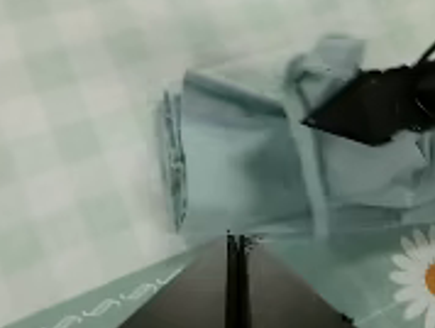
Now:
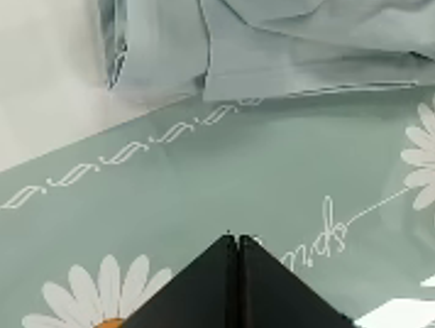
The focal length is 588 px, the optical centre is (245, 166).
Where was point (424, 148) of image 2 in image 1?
[408, 270]
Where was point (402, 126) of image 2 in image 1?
[387, 254]
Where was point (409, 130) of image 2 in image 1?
[394, 257]
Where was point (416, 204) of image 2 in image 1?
[405, 315]
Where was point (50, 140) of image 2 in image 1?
[125, 269]
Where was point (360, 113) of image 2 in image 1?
[352, 245]
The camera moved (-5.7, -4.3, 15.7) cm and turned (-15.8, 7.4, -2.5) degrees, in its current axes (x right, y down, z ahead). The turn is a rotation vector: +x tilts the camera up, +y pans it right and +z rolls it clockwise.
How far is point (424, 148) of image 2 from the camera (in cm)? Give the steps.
Match in image 1: (408, 270)
Lens distortion: small
Corrected for the turn = (408, 270) rotated by (15.8, -7.4, 2.5) degrees = (326, 111)
Disparity in x = 326 - 424 = -98 px
Pixels from centre = 326 - 245 = 81 px
Depth = (focal length × move right - pixels from centre × move ahead) / disparity = (588 × (-5.7) - 81 × 15.7) / (-98) = (-3351.6 - 1271.7) / (-98) = -4623.3 / (-98) = 47.2 cm
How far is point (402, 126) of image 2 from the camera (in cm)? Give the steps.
Match in image 1: (387, 254)
Lens distortion: small
Corrected for the turn = (387, 254) rotated by (15.8, -7.4, 2.5) degrees = (307, 95)
Disparity in x = 307 - 402 = -95 px
Pixels from centre = 307 - 245 = 62 px
Depth = (focal length × move right - pixels from centre × move ahead) / disparity = (588 × (-5.7) - 62 × 15.7) / (-95) = (-3351.6 - 973.4) / (-95) = -4325 / (-95) = 45.5 cm
